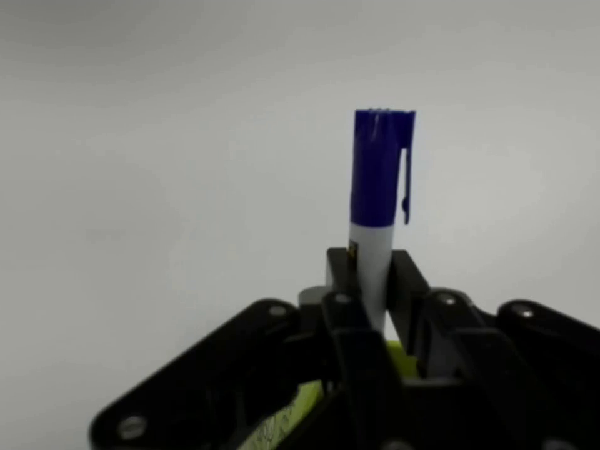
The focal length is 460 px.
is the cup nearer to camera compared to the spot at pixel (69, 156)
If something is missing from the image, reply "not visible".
not visible
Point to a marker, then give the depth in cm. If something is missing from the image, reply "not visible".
(373, 169), 14.8 cm
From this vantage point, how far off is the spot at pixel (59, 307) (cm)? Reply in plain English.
Depth: 24.4 cm.
